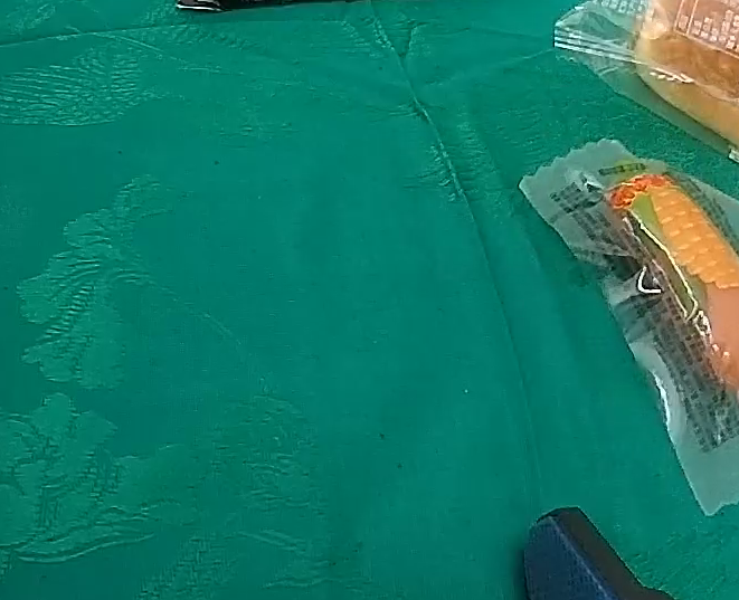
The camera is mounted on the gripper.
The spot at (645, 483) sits 12.6 cm from the camera.
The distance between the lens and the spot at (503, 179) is 17.2 cm.
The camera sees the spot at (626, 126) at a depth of 19.9 cm.
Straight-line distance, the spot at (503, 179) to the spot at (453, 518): 9.0 cm.
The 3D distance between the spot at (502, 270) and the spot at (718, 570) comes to 8.0 cm.
